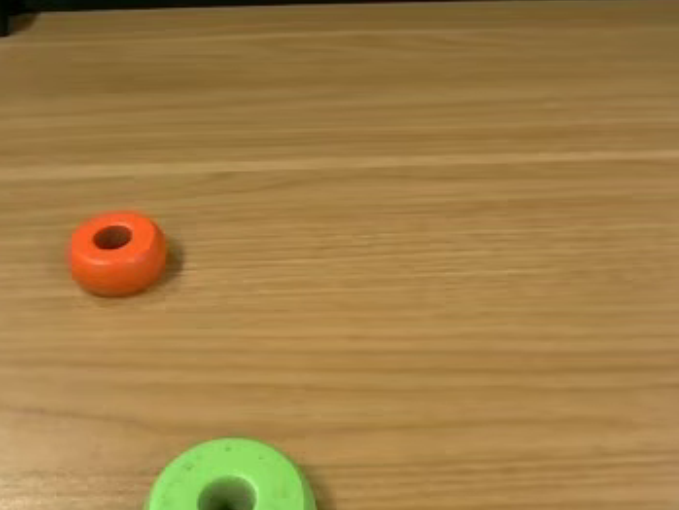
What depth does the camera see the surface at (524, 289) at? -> ~335 mm.
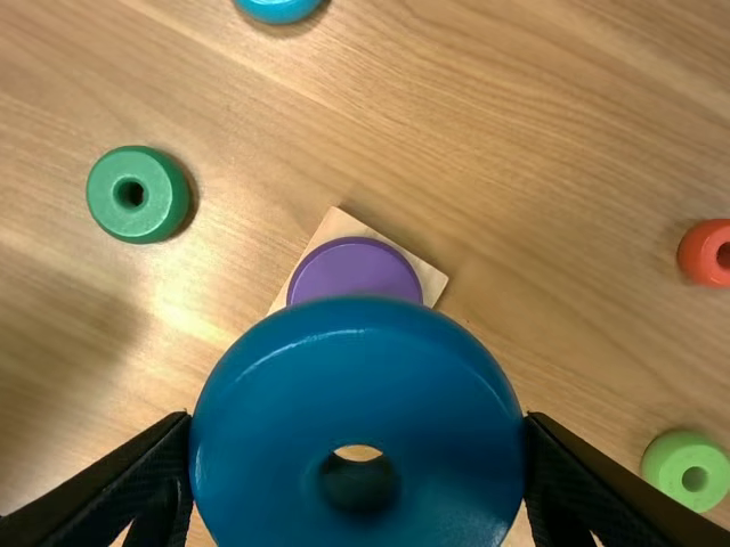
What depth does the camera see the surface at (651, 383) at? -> ~297 mm.
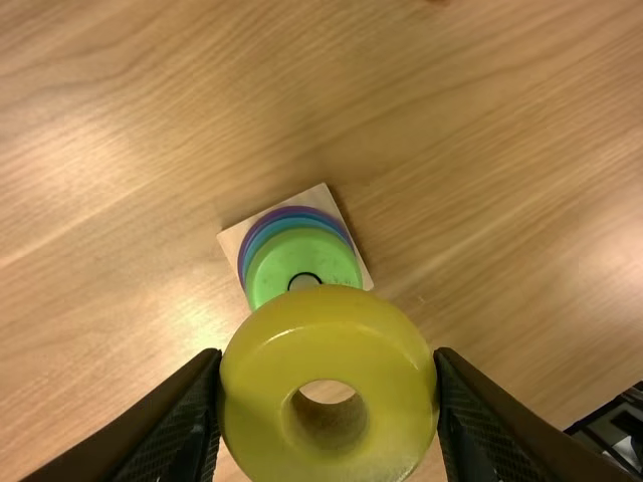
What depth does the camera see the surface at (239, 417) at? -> ~74 mm.
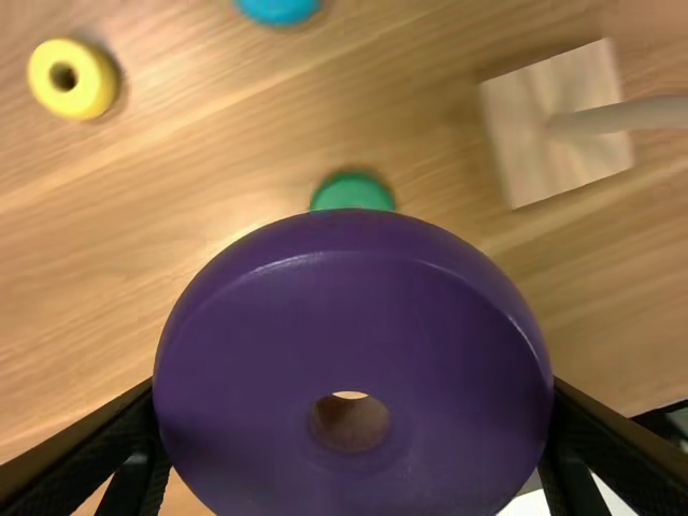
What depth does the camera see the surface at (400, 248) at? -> ~69 mm.
